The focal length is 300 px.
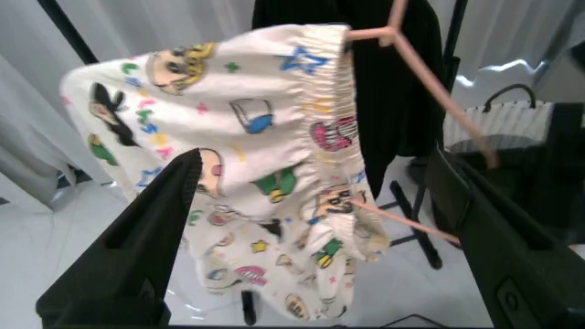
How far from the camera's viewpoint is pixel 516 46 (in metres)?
1.695

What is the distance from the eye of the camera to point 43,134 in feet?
4.341

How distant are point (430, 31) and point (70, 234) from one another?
1705mm

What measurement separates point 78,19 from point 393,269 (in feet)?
4.777

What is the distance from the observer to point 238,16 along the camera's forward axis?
115.8cm

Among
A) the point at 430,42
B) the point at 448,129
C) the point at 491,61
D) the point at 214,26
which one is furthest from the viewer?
the point at 491,61

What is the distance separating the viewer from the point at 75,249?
136.9 centimetres

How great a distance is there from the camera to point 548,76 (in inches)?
60.06

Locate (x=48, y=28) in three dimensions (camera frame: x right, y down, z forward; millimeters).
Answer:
(-849, -488, 1031)

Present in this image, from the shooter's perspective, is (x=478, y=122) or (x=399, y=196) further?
(x=399, y=196)

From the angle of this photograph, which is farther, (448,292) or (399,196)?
(399,196)

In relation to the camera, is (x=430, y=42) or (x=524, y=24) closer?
(x=430, y=42)

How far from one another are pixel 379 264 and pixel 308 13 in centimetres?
93.4

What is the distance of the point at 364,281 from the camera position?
111.4 cm

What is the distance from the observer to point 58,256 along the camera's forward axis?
4.468ft

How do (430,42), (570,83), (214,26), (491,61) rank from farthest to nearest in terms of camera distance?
(491,61) > (570,83) > (214,26) > (430,42)

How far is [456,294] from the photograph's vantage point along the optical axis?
1036 mm

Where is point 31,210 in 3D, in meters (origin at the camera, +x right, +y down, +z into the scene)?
(-1.319, 0.222, 1.498)

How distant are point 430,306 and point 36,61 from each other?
169.3cm

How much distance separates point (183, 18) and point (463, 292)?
1440mm

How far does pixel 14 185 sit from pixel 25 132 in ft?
0.878

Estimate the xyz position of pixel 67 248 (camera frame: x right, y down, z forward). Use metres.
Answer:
(-1.050, 0.382, 1.386)

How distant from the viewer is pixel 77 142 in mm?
1384
